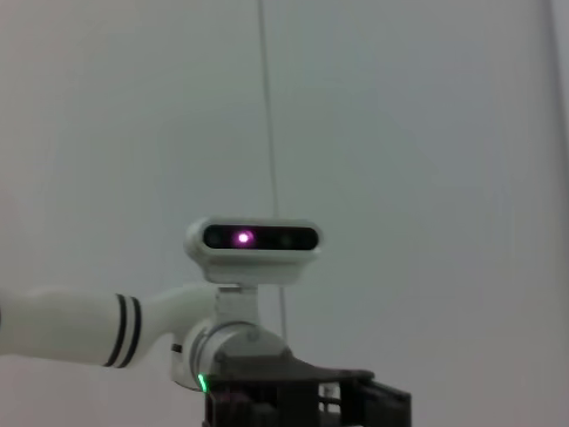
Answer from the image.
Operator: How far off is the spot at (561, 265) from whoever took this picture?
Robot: 0.813 m
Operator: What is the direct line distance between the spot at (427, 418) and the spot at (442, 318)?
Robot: 0.114 m
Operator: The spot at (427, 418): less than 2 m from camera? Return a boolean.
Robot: True
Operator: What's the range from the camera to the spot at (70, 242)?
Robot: 0.778 m
